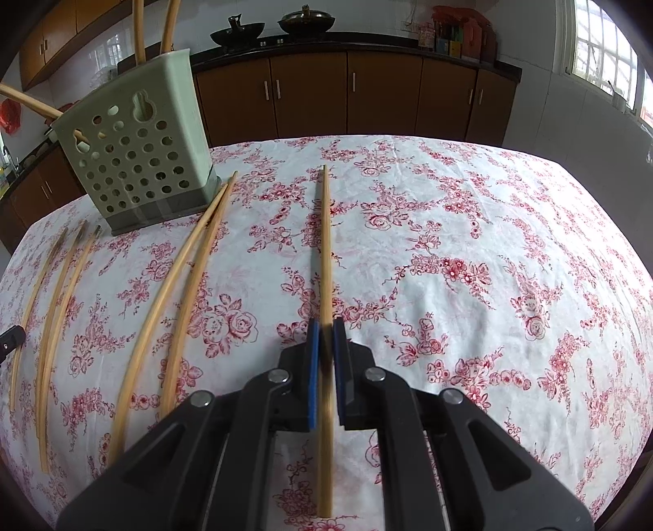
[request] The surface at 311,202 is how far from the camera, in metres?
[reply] Approx. 0.20 m
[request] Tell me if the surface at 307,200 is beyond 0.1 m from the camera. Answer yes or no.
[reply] Yes
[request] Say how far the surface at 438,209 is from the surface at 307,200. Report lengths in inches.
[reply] Approx. 5 in
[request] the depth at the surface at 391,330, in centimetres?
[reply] Approx. 13 cm
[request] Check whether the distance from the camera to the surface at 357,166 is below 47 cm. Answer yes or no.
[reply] Yes
